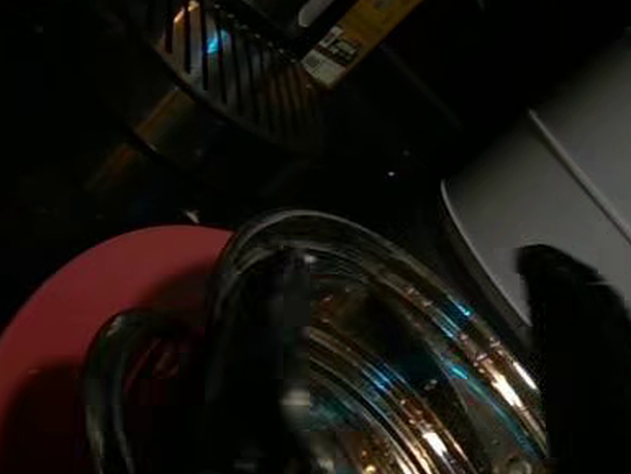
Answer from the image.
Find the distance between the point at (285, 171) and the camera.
0.309 meters

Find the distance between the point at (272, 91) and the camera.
0.319 meters

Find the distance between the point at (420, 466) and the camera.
0.186 meters

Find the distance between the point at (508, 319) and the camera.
0.459 meters

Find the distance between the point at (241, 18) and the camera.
0.341 meters

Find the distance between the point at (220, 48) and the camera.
0.304 meters

